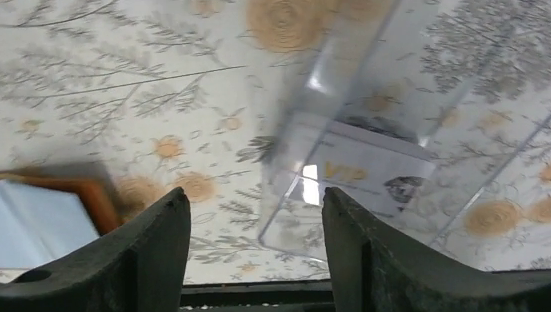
How much distance lies between point 214,98 and point 243,160, point to point, in millimeters? 51
How far does the camera sit from point 356,272, in millimeters? 104
Is distance camera to point 130,166 smaller than 500 mm? Write 1 for yes and 0 for no. 1
What is the depth value of point 502,215, in millimeters? 325
Of point 458,267 and point 71,177, which lies nearer to the camera? point 458,267
Depth to point 214,98, please. I need it in millimeters. 261
Tell me the distance between the camera and point 243,160. I need it in millimeters. 292
